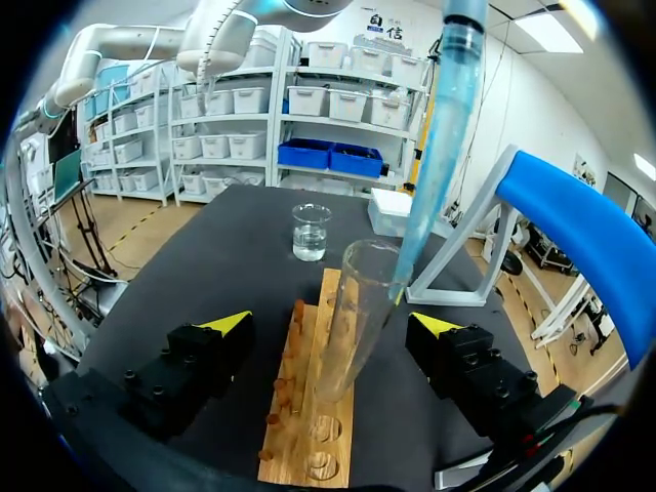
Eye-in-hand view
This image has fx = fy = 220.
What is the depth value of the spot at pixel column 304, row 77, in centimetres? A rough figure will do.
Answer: 162 centimetres
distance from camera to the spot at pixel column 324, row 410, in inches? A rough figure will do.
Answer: 4 inches
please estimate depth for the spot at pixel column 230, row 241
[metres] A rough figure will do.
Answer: 0.39 metres
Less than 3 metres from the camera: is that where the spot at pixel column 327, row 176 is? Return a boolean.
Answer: true
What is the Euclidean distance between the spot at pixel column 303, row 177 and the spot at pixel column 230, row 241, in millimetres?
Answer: 1783 millimetres
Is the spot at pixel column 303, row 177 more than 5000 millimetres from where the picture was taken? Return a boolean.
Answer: false
